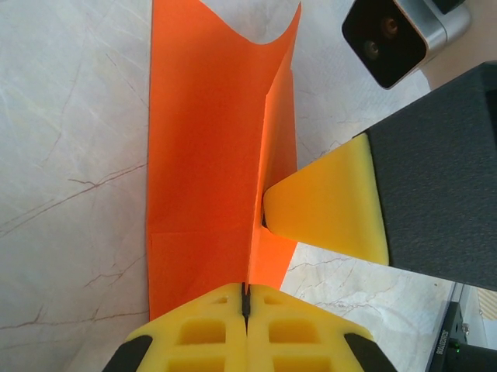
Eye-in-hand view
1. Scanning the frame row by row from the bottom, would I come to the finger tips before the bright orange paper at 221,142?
Yes.
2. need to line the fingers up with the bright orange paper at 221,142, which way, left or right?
Left.
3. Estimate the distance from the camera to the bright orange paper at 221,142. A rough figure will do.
Roughly 13 centimetres.
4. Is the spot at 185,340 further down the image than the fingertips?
Yes.
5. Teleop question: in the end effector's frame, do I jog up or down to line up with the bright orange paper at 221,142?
Up.
